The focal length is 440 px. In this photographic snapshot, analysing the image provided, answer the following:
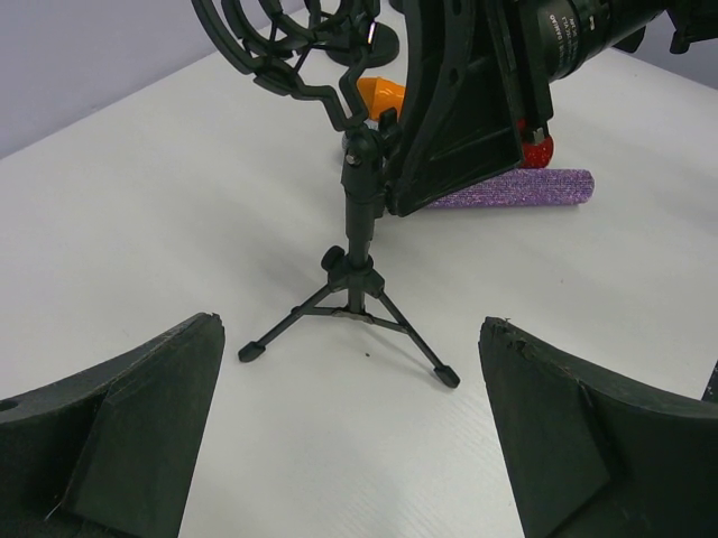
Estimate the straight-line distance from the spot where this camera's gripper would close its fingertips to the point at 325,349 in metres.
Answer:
0.23

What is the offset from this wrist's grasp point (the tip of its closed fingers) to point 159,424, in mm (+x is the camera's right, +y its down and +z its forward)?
(-43, 17, -48)

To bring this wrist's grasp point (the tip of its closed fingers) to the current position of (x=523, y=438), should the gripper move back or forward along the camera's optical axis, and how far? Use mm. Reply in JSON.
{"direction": "back", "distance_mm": 38}

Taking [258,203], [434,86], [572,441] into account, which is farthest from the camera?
[258,203]

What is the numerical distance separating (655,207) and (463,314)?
27.0 cm

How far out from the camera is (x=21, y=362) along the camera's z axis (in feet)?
1.18

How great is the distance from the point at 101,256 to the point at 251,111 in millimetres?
255

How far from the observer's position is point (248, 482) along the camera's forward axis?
0.32 metres

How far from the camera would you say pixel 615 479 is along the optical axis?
7.3 cm

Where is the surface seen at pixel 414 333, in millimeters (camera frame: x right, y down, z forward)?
(43, 49, 348)

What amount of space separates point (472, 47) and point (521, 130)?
0.183ft

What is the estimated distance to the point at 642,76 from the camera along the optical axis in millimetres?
626

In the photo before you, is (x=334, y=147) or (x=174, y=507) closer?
(x=174, y=507)

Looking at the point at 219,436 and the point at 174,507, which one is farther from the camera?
the point at 219,436

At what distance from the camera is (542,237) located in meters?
0.45

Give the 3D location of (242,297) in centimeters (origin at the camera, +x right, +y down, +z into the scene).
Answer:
(-10.7, 2.4, 40.2)

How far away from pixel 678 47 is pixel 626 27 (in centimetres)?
3.2

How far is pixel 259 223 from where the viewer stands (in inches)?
17.76

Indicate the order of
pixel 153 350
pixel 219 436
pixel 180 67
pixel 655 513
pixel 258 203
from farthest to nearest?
pixel 180 67 → pixel 258 203 → pixel 219 436 → pixel 153 350 → pixel 655 513

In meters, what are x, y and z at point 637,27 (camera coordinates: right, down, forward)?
(0.164, -0.144, 0.257)

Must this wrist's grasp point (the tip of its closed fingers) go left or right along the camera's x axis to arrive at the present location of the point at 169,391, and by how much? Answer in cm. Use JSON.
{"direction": "left", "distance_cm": 4.3}

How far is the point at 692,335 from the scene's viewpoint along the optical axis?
0.39 m

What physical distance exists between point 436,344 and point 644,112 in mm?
458

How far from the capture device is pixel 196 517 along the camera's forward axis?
302mm

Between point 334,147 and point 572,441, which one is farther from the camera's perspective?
point 334,147

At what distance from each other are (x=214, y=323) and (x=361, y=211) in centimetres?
14.4

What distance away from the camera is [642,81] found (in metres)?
0.62
